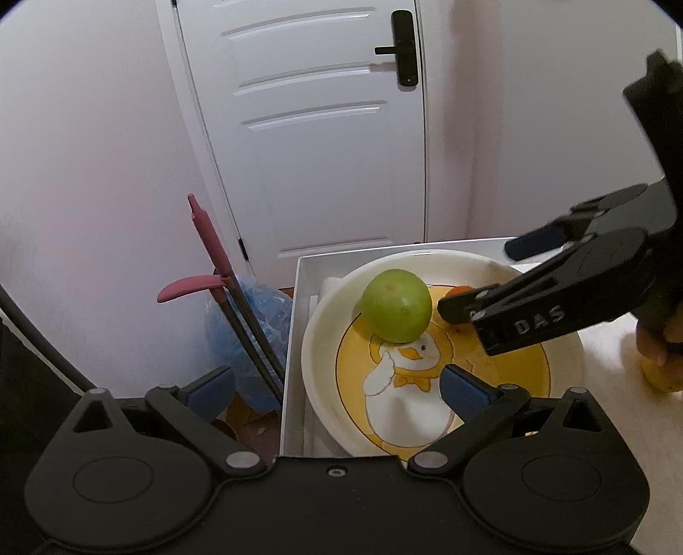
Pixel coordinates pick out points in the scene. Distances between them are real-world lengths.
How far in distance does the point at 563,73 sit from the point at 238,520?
2.648ft

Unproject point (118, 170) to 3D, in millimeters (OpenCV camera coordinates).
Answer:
(-522, -301, 584)

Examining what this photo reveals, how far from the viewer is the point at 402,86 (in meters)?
0.866

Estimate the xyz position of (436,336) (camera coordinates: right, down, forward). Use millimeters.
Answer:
(76, 31, 237)

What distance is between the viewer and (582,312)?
0.091 meters

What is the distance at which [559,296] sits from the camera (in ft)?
0.313

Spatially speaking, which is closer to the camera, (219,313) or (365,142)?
(219,313)

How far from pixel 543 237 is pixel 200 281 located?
0.397 m

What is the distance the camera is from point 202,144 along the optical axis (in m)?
0.963

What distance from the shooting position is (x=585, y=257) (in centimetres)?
10.3

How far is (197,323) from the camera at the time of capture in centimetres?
95.6

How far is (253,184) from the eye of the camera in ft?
3.609

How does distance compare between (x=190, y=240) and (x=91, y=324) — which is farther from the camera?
(x=190, y=240)

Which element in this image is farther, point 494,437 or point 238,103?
point 238,103

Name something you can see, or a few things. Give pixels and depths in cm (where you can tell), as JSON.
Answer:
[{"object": "orange", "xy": [459, 291]}, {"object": "large green fruit", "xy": [394, 311], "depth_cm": 21.0}, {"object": "yellow fruit", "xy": [661, 377]}, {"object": "white door", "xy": [324, 141], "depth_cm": 100.4}, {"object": "white bowl", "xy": [324, 324], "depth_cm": 22.7}]

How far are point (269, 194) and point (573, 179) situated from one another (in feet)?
3.260

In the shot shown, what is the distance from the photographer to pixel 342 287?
247mm

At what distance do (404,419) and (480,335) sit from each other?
3.52 inches
